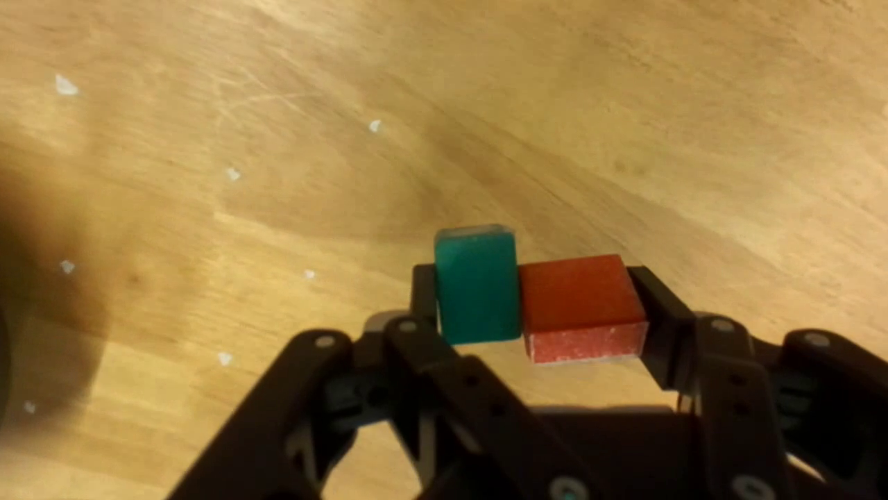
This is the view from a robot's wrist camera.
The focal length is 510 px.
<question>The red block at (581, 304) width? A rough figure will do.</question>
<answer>0.03 m</answer>
